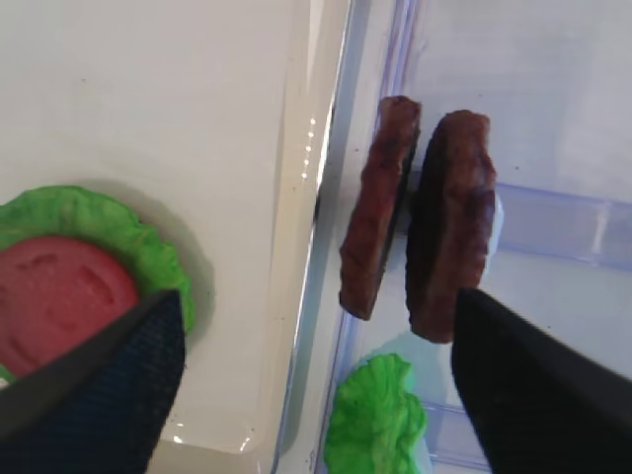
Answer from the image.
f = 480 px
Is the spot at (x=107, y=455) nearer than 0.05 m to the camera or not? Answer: no
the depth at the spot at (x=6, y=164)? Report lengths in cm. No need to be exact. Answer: 26
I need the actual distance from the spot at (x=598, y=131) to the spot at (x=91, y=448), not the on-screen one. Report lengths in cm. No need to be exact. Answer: 24
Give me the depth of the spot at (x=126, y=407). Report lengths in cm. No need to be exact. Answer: 9
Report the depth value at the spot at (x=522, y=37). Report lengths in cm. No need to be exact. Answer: 23
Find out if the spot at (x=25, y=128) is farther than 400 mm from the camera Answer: no
